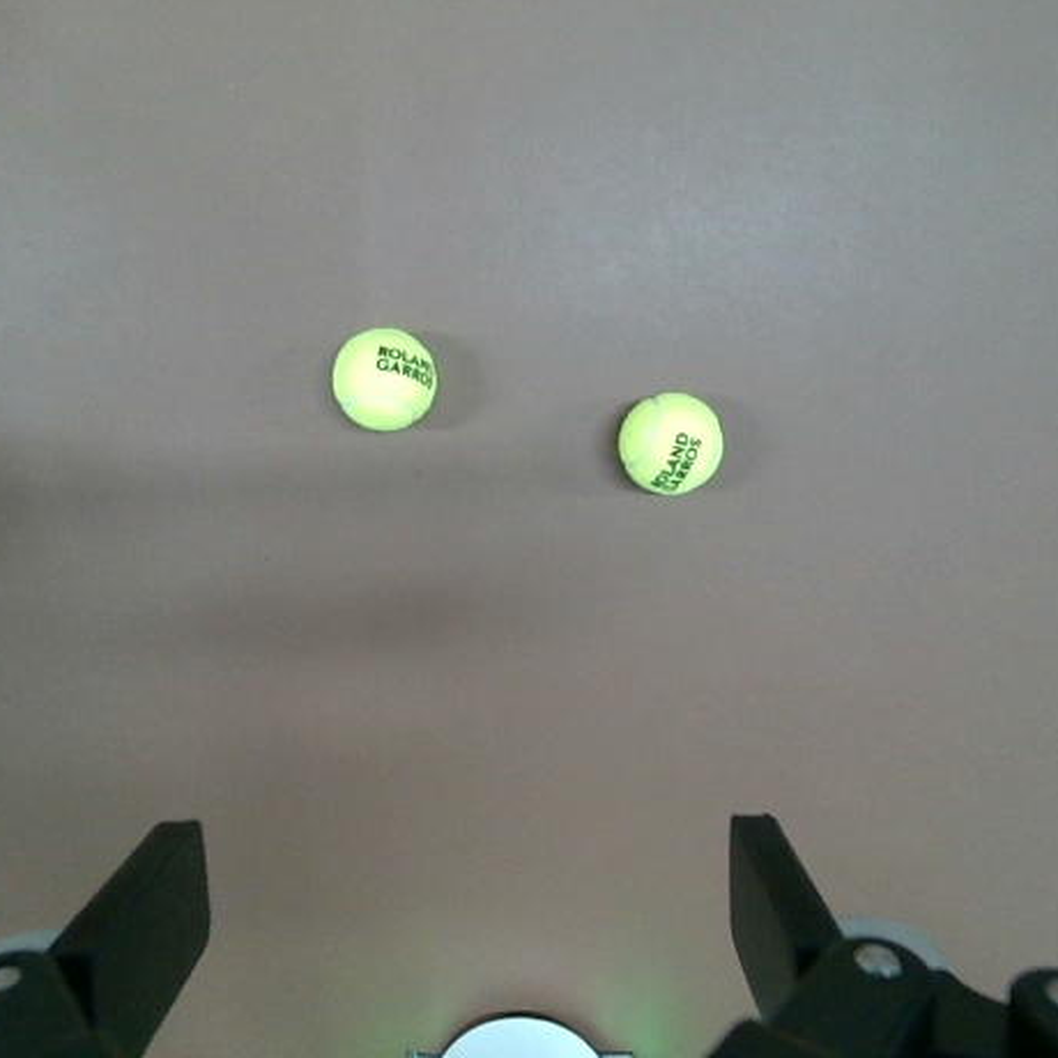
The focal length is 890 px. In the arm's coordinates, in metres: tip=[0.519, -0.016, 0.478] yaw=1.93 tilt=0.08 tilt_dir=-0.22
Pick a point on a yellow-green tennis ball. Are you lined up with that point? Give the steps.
Yellow-green tennis ball: at (380, 369)
Spot straight below the gripper: (534, 469)
Offset right in the picture ≈ -0.096 m
Offset up in the picture ≈ 0.074 m
Picture right, in the arm's axes = (cos(yaw), sin(yaw)) = (cos(1.93), sin(1.93)) = (-0.352, 0.936)
Picture up, in the arm's axes = (-sin(yaw), cos(yaw)) = (-0.936, -0.352)
Move = offset right × picture right + offset up × picture up = -0.096 × (-0.352, 0.936) + 0.074 × (-0.936, -0.352) = (-0.035, -0.116) m
New position = tip + move = (0.519, -0.016) + (-0.035, -0.116) = (0.484, -0.132) m
Length of the move = √((-0.035)² + (-0.116)²) = 0.121 m
Lined up (within 0.02 m)? 0.121 ≥ 0.02, so no
